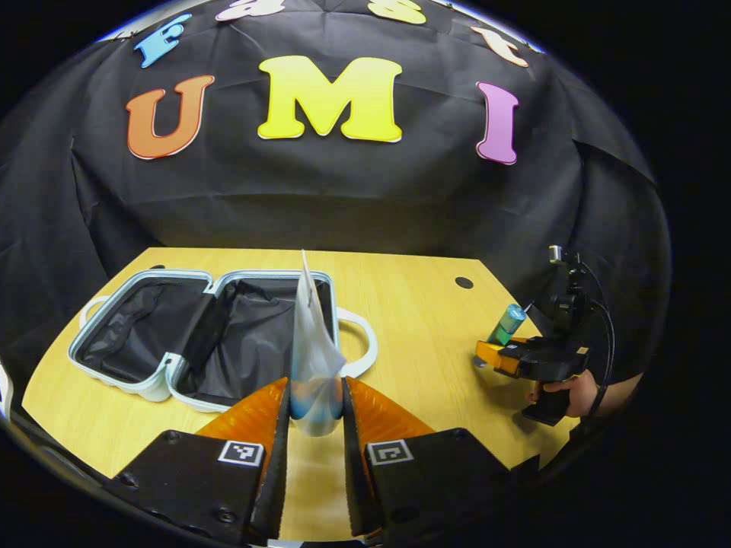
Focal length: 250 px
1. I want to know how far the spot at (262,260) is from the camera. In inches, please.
23 inches
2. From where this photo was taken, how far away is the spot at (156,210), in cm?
48 centimeters
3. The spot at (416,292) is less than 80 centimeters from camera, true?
yes
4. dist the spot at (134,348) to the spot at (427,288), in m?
0.61 meters
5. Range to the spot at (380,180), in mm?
548 millimeters
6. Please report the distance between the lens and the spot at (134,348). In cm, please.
23 centimeters
